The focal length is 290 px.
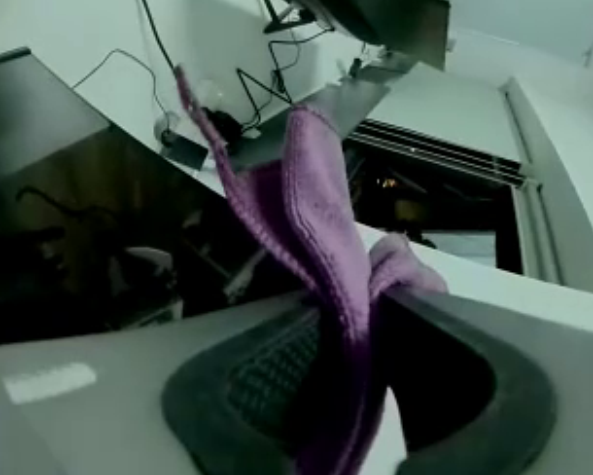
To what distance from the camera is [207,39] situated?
0.529m

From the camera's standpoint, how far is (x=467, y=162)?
3.941ft

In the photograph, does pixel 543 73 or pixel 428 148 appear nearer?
pixel 428 148

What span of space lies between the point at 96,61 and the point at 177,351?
50.8cm

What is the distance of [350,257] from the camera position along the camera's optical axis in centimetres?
11.0

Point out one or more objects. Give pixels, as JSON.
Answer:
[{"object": "cloth", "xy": [325, 226]}, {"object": "dark screen", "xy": [32, 207]}]

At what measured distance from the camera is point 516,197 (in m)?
1.033

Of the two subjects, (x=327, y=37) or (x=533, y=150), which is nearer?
(x=327, y=37)

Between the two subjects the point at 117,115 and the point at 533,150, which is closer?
the point at 117,115

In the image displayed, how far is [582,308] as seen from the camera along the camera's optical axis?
47.0cm

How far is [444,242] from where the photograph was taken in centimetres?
124.5

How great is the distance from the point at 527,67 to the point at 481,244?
178.1 cm

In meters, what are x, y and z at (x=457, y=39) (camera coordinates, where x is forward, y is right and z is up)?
(1.786, 1.310, 1.570)

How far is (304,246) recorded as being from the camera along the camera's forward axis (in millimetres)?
106

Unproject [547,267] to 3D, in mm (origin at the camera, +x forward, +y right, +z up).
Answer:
(772, 786, -157)

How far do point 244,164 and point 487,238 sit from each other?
1.120 metres

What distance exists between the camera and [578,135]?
1.044 meters

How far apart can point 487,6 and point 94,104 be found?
262.1 cm
